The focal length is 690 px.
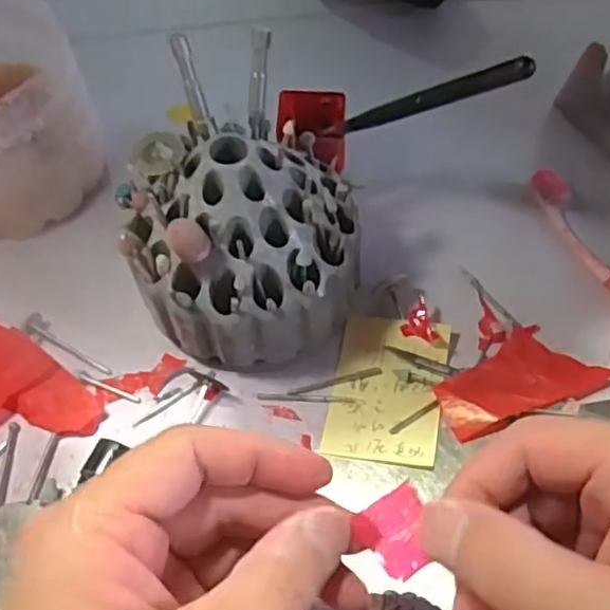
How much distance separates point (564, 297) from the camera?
1.126 feet

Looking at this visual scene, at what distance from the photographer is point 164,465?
0.605 ft

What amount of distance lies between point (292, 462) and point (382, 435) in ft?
0.366

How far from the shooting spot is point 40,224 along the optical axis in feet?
1.230

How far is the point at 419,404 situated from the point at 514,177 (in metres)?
0.152

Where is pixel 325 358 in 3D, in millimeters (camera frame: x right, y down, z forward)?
(10, 27, 329)

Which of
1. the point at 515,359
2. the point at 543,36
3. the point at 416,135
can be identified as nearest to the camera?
the point at 515,359

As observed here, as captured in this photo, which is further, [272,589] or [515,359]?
[515,359]

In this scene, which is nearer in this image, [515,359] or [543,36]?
[515,359]

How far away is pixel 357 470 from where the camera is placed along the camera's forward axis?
0.951ft

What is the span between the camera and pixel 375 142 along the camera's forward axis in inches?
15.76

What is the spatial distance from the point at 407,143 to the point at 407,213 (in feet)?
0.157

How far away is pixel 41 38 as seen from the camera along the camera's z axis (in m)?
0.372

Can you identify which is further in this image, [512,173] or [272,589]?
[512,173]

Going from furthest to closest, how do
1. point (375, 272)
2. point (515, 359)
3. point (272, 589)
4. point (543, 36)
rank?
1. point (543, 36)
2. point (375, 272)
3. point (515, 359)
4. point (272, 589)

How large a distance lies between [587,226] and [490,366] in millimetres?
113

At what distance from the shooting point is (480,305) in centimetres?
34.4

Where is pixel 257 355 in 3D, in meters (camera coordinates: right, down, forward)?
(-0.021, 0.024, 0.315)

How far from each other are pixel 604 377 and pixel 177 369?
0.201 metres

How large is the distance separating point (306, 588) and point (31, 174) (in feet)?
0.836

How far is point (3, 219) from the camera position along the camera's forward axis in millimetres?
360

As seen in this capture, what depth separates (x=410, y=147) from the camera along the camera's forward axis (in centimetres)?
39.9

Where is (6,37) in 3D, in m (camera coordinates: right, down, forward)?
(-0.147, -0.131, 0.383)
